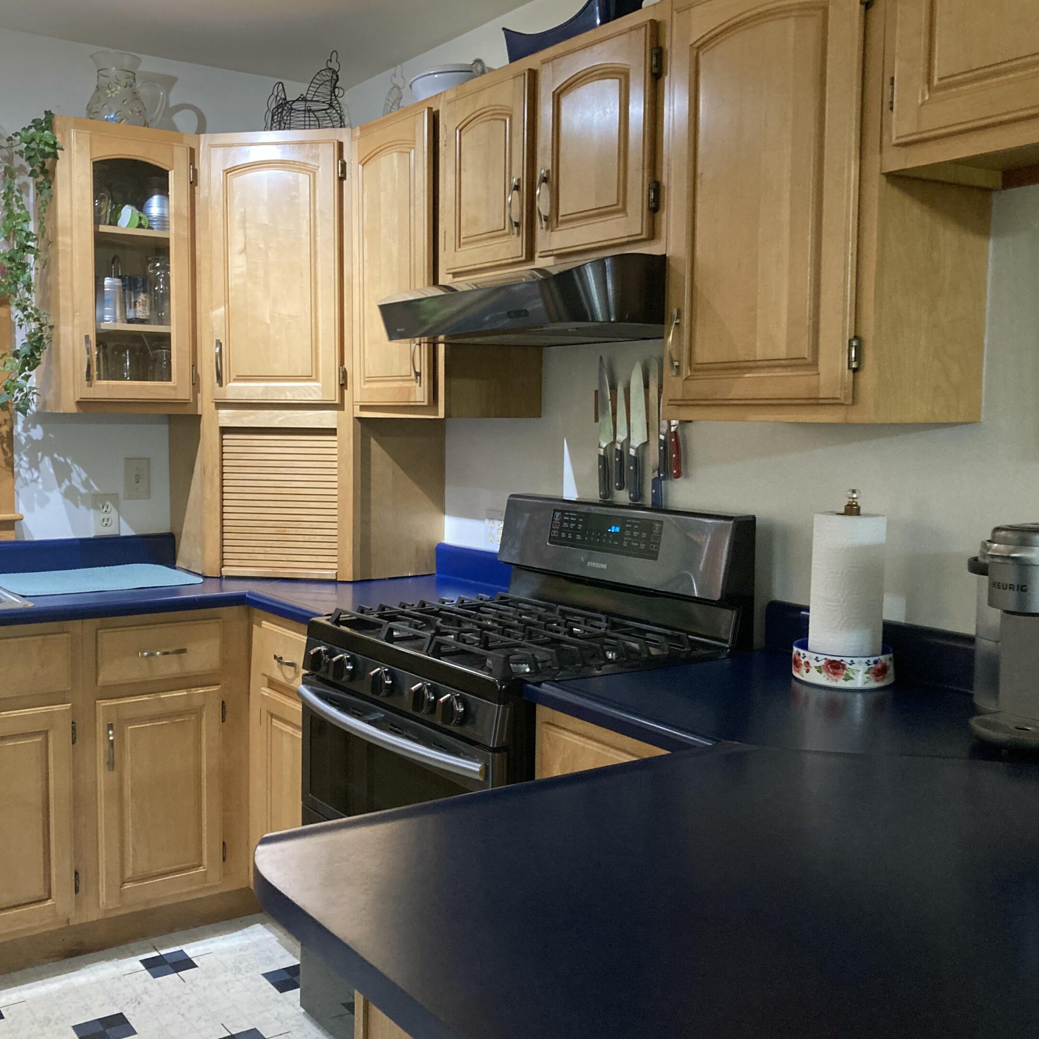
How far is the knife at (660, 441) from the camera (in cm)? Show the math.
Edges: (656, 357), (659, 508)
Actual size across the view ≈ 33.8 cm
Apparent size = √((659 − 656)² + (508 − 357)²) = 151 px
Focal length ≈ 1160 px
Distance = focal length × actual size ÷ apparent size = 1160 × 33.8 ÷ 151 = 259.7 cm
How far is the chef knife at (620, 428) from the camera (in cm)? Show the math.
Edges: (623, 380), (619, 491)
Actual size across the view ≈ 25.6 cm
Apparent size = √((623 − 619)² + (491 − 380)²) = 111 px
Distance = focal length × actual size ÷ apparent size = 1160 × 25.6 ÷ 111 = 267.5 cm
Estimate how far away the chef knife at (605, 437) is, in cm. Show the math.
Edges: (603, 357), (607, 501)
Actual size across the view ≈ 33.8 cm
Apparent size = √((607 − 603)² + (501 − 357)²) = 144 px
Distance = focal length × actual size ÷ apparent size = 1160 × 33.8 ÷ 144 = 272.3 cm
